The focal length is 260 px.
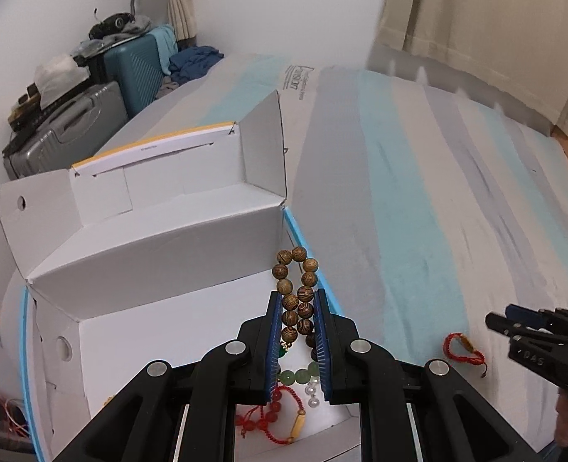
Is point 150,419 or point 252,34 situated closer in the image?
point 150,419

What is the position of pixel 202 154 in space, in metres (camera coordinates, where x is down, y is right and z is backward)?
(-0.139, -0.148, -0.433)

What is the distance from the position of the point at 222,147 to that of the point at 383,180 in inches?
12.93

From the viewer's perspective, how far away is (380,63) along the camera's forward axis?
92.0cm

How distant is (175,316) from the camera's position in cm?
29.8

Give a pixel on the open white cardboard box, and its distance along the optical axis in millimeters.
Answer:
(166, 299), 311 millimeters

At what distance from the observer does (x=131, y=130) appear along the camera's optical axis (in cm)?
64.6

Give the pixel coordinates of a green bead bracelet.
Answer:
[297, 376]

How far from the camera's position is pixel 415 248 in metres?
0.381

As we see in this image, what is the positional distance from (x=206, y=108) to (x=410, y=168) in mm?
605

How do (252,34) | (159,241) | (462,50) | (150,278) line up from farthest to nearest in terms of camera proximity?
(252,34), (462,50), (150,278), (159,241)

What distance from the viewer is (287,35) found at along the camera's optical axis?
89.3cm

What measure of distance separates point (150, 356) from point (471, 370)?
17.15 inches

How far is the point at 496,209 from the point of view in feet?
1.531

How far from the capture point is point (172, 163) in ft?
1.371

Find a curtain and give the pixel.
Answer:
(486, 20)

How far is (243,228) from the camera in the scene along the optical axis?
270mm

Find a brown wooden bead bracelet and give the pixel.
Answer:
[295, 286]

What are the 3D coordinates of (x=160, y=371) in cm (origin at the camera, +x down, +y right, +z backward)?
(4.2, -3.8, -6.2)

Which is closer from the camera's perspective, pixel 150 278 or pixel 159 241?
pixel 159 241

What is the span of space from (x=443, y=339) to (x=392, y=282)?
0.382 feet

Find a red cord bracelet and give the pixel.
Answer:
[465,351]
